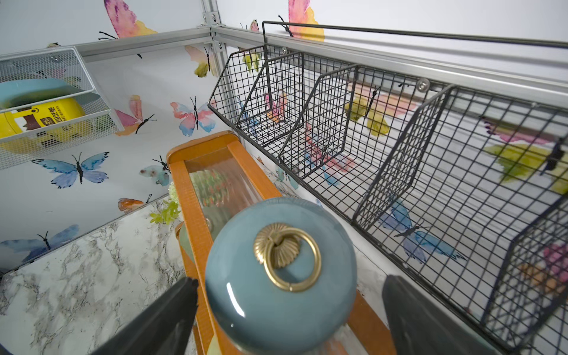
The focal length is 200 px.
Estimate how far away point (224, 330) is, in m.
0.087
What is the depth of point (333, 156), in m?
0.398
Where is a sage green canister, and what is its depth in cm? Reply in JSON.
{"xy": [281, 303], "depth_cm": 8.0}
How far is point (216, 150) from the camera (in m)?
0.303
